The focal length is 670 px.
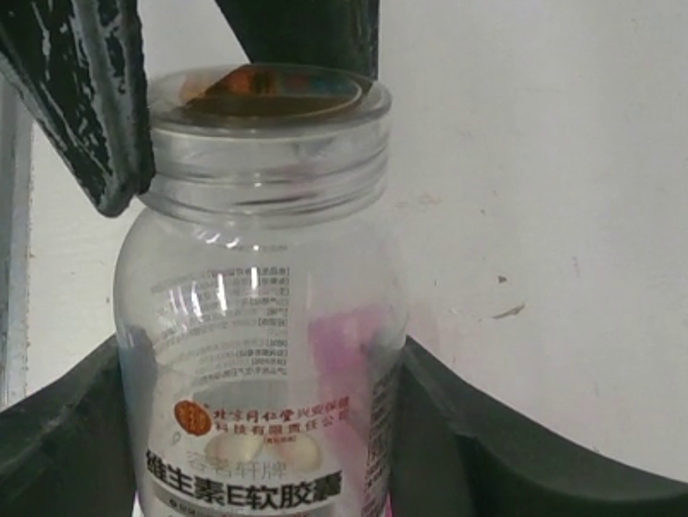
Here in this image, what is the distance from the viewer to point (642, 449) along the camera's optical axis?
0.31m

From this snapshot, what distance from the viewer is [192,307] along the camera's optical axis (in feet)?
0.30

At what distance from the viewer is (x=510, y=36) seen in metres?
0.37

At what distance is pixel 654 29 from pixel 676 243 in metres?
0.12

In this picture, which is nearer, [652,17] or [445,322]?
[445,322]

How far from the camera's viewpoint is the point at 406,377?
118 millimetres

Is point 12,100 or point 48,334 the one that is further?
point 12,100

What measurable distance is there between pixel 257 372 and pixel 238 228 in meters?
0.02

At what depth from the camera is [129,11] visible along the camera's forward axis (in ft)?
0.26

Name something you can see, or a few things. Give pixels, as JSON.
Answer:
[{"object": "clear vial", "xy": [260, 279]}]

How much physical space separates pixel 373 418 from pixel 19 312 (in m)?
0.26

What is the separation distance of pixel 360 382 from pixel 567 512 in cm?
5.1

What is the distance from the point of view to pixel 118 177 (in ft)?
0.28

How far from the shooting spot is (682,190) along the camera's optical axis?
13.67 inches

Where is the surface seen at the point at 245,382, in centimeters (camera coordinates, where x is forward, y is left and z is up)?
(9.6, 1.4, -1.8)

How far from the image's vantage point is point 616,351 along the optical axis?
1.052ft

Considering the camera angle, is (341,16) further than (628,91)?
No

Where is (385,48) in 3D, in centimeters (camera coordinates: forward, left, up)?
(36.5, -2.2, 11.3)
